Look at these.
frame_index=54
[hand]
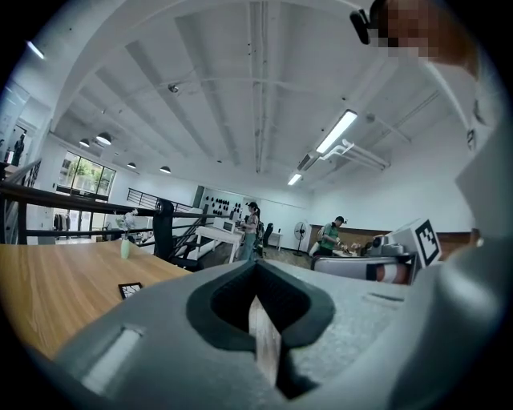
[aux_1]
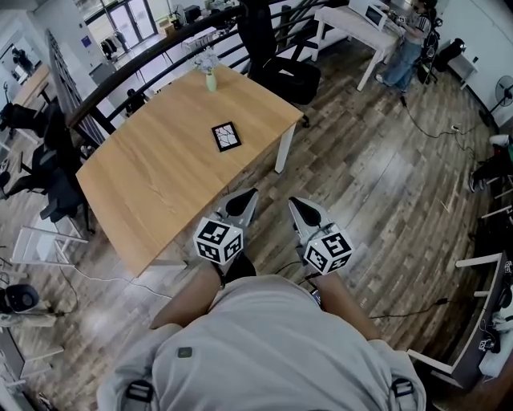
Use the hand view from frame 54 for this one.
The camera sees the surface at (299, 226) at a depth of 515 cm.
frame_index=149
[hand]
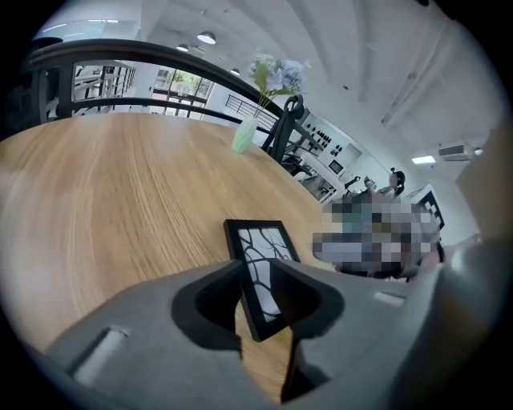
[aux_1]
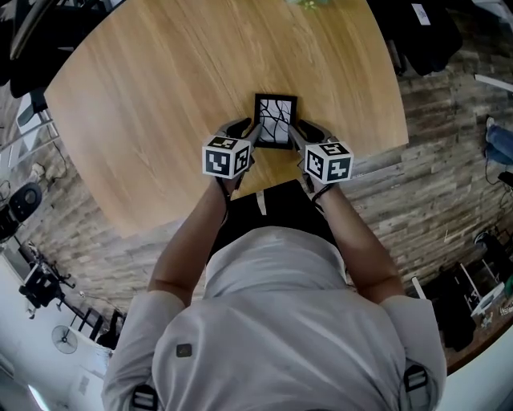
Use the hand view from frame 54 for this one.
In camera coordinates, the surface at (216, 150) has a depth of 509 cm.
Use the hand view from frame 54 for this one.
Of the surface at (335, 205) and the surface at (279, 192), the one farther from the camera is the surface at (279, 192).
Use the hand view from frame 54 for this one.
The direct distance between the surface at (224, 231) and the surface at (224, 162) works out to 429 cm.
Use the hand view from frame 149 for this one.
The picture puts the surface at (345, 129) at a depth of 369 cm.
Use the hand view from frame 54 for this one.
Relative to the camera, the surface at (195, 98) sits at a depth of 238 cm.
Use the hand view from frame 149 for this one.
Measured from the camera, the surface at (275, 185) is 36 cm away.
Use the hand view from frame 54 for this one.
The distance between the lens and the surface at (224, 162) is 586 cm.
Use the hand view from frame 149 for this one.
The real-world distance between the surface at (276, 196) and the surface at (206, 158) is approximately 20 cm.
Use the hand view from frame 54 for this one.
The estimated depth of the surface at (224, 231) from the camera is 261 cm.
